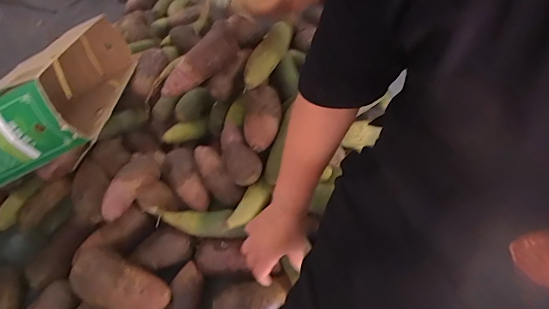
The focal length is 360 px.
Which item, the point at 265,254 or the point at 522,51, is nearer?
the point at 522,51

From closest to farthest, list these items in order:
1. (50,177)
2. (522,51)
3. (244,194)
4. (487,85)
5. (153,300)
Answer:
(522,51), (487,85), (153,300), (244,194), (50,177)

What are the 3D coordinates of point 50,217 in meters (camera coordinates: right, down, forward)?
(-0.477, 0.134, 0.738)

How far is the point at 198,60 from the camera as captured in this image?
28.72 inches

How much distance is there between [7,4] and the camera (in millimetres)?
1433

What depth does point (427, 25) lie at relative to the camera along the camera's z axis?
0.21m

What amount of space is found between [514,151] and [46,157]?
2.198ft

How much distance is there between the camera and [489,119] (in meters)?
0.22

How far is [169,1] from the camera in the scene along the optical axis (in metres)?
1.31

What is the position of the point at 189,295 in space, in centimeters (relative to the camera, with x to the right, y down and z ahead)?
(-14.9, 24.3, 62.7)

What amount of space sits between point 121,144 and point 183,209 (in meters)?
0.27

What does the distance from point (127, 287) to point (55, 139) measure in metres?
0.28

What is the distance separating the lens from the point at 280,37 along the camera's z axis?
0.79 m

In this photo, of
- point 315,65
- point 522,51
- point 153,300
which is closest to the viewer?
point 522,51

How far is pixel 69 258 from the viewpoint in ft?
2.23

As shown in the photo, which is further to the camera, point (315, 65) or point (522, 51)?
point (315, 65)

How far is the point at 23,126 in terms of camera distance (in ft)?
1.86

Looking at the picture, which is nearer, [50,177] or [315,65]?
[315,65]

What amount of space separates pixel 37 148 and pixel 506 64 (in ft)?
2.20

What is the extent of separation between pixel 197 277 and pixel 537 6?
62.4 cm

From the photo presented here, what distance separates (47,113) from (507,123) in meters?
0.61

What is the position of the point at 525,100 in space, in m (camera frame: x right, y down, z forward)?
(0.129, -0.028, 0.197)

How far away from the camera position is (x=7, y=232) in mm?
770
